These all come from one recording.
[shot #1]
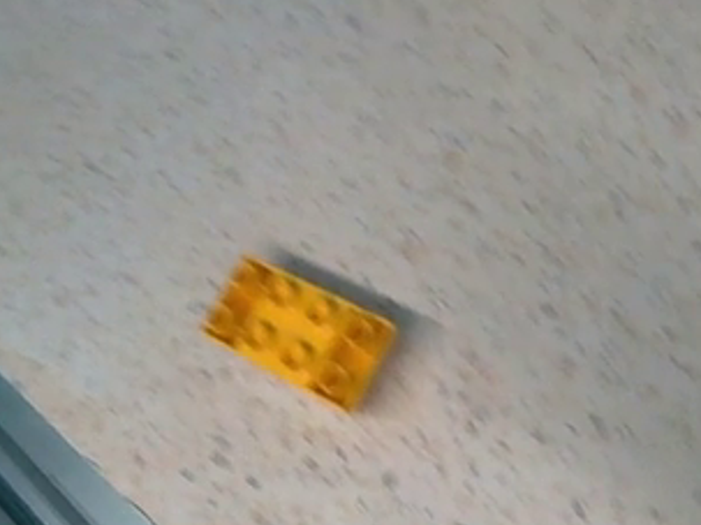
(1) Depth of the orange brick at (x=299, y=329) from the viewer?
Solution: approx. 29.1 centimetres
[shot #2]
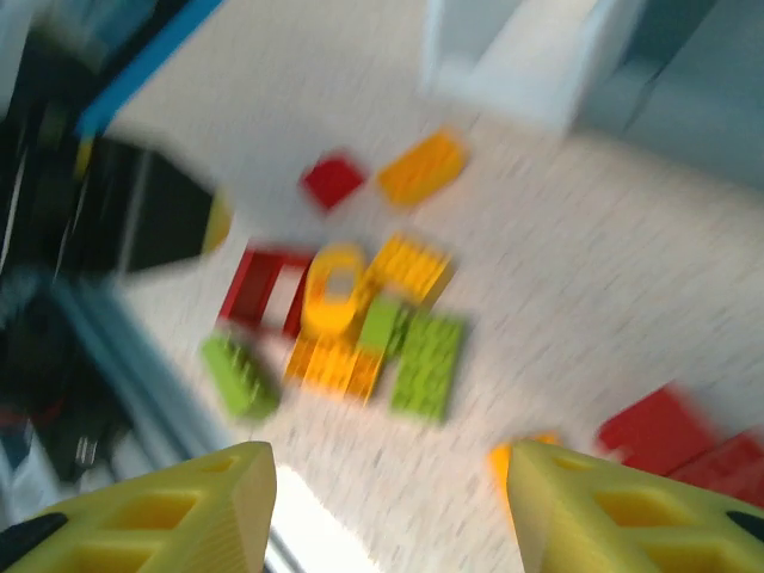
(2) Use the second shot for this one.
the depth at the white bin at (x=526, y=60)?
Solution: approx. 36.7 centimetres
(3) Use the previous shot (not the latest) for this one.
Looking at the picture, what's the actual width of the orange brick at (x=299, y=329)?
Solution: approx. 3.2 centimetres
